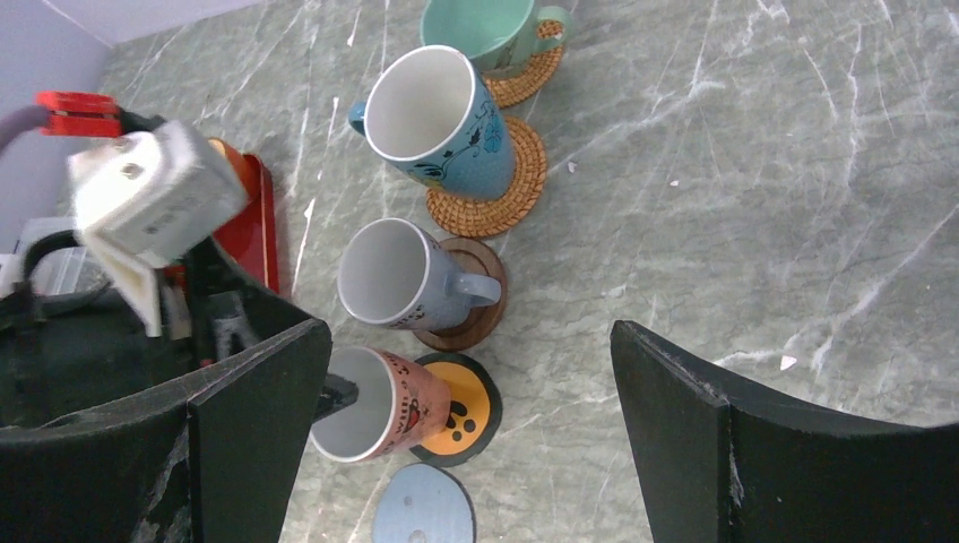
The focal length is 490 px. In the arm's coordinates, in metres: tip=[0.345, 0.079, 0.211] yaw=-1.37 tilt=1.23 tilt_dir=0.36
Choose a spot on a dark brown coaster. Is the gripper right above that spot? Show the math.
Dark brown coaster: pixel (474, 255)
Going straight down, the gripper lands at: (608, 387)
Offset right in the picture ≈ -0.093 m
Offset up in the picture ≈ 0.104 m
Picture right, in the arm's axes = (cos(yaw), sin(yaw)) = (cos(-1.37), sin(-1.37)) = (0.199, -0.980)
Picture up, in the arm's axes = (-sin(yaw), cos(yaw)) = (0.980, 0.199)
Move = offset right × picture right + offset up × picture up = -0.093 × (0.199, -0.980) + 0.104 × (0.980, 0.199) = (0.083, 0.112) m
New position = tip + move = (0.345, 0.079) + (0.083, 0.112) = (0.428, 0.191) m
Length of the move = √(0.083² + 0.112²) = 0.139 m
Lined up (within 0.02 m)? 0.139 ≥ 0.02, so no
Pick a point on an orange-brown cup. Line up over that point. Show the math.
Orange-brown cup: pixel (397, 413)
Going straight down, the gripper lands at: (608, 387)
Offset right in the picture ≈ -0.104 m
Offset up in the picture ≈ -0.018 m
Picture right, in the arm's axes = (cos(yaw), sin(yaw)) = (cos(-1.37), sin(-1.37)) = (0.199, -0.980)
Picture up, in the arm's axes = (-sin(yaw), cos(yaw)) = (0.980, 0.199)
Move = offset right × picture right + offset up × picture up = -0.104 × (0.199, -0.980) + (-0.018) × (0.980, 0.199) = (-0.038, 0.098) m
New position = tip + move = (0.345, 0.079) + (-0.038, 0.098) = (0.307, 0.177) m
Length of the move = √((-0.038)² + 0.098²) = 0.105 m
Lined up to begin with (within 0.02 m)? 0.105 ≥ 0.02, so no
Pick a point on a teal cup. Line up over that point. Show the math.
Teal cup: pixel (484, 27)
Going straight down, the gripper lands at: (608, 387)
Offset right in the picture ≈ -0.069 m
Offset up in the picture ≈ 0.287 m
Picture right, in the arm's axes = (cos(yaw), sin(yaw)) = (cos(-1.37), sin(-1.37)) = (0.199, -0.980)
Picture up, in the arm's axes = (-sin(yaw), cos(yaw)) = (0.980, 0.199)
Move = offset right × picture right + offset up × picture up = -0.069 × (0.199, -0.980) + 0.287 × (0.980, 0.199) = (0.268, 0.125) m
New position = tip + move = (0.345, 0.079) + (0.268, 0.125) = (0.613, 0.204) m
Length of the move = √(0.268² + 0.125²) = 0.296 m
Lined up to begin with (within 0.02 m)? 0.296 ≥ 0.02, so no
